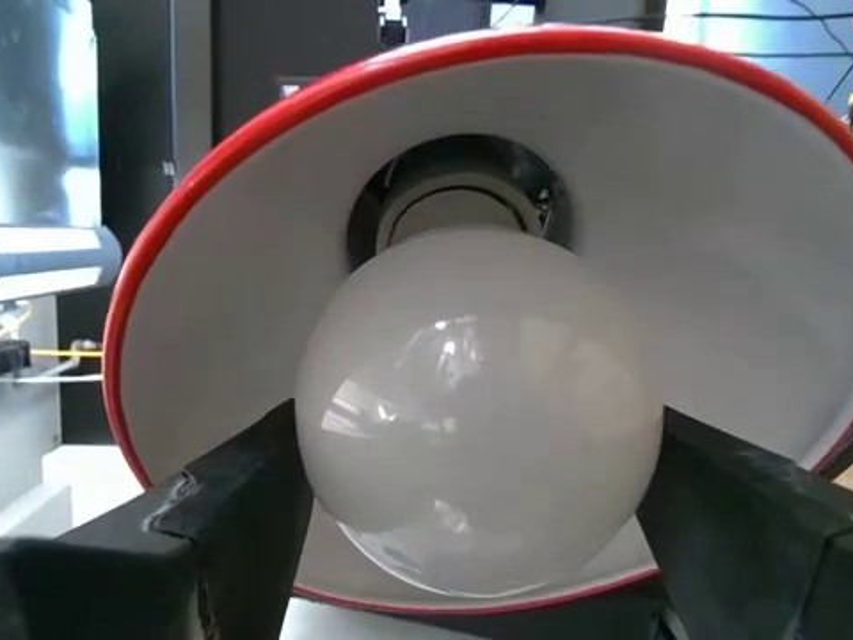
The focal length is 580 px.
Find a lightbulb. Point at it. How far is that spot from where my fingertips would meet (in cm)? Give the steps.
Where the fingertips would meet: pixel (474, 419), depth ≈ 10.9 cm
Lightbulb: pixel (480, 418), depth ≈ 7.7 cm
Forward = object depth − fingertip depth = 7.7 − 10.9 = -3.2 cm
Right of the fingertips ≈ -0.2 cm
Down from the fingertips ≈ -0.6 cm
Straight-line distance = √(forward² + right² + down²) = √((-3.2)² + (-0.2)² + (-0.6)²) = 3.3 cm
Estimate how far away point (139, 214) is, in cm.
299.3
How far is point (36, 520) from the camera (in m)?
2.69
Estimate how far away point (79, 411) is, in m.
3.08
